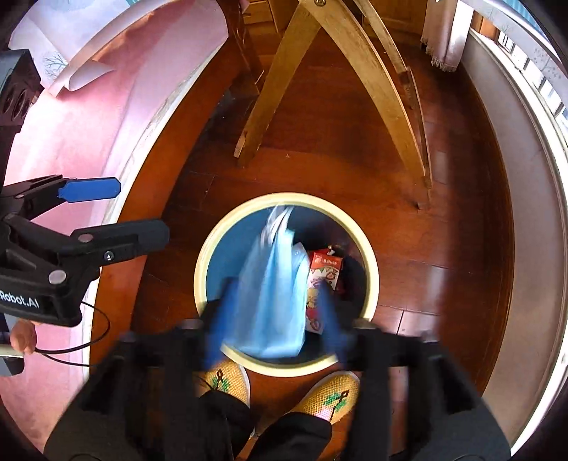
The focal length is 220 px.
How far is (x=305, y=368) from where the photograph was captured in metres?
0.237

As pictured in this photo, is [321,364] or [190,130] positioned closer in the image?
[321,364]

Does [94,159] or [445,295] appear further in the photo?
[445,295]

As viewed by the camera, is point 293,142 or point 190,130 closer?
point 190,130

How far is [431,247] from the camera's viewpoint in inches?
18.79

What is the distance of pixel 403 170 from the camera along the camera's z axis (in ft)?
1.793

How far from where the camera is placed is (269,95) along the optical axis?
314 mm

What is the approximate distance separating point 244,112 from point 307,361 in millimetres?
779

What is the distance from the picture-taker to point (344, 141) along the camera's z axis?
0.610 meters

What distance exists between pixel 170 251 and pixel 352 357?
657 millimetres

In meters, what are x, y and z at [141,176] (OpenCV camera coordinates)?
(-0.274, -0.094, 0.372)

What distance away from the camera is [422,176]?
0.367m

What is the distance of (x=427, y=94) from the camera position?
1.982ft

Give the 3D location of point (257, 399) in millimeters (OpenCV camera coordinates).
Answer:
(-55, 484, 456)

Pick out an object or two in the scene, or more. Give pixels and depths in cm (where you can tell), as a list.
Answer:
- light blue bag (273,284)
- round cream-rimmed bin (369,262): 26.5 cm

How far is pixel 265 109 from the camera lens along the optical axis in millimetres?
348

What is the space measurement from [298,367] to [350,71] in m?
0.971

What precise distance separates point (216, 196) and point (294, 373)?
1.752 feet
